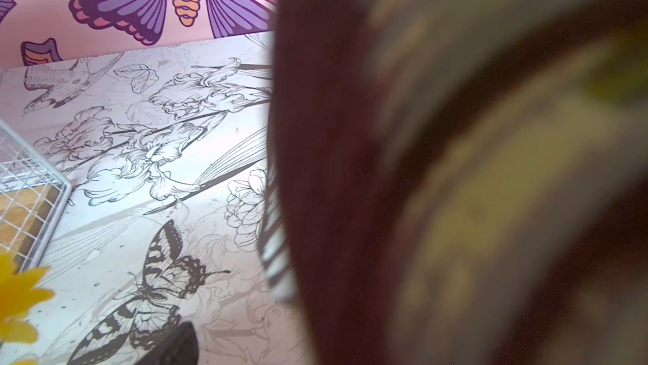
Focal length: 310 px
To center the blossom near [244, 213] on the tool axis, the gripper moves 8 cm to the left and 4 cm down.
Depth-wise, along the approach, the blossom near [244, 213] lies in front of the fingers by 12 cm.
